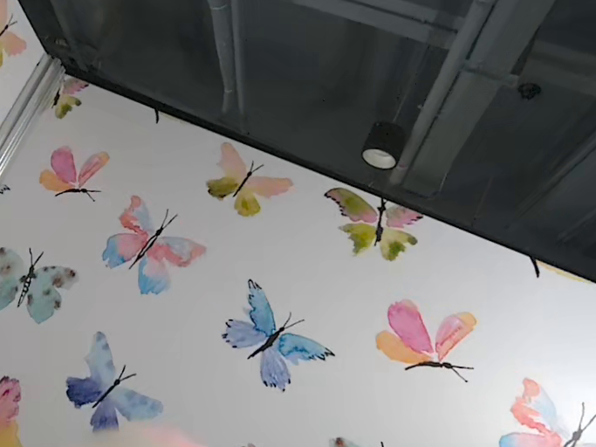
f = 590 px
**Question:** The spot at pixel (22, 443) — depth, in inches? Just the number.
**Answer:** 29.6

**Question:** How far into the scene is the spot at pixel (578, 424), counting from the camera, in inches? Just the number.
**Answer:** 32.3

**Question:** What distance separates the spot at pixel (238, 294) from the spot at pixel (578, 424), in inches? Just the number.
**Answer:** 16.0

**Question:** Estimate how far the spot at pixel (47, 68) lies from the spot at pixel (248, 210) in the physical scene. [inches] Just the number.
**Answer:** 16.0

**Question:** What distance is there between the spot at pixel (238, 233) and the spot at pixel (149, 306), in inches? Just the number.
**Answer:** 6.3

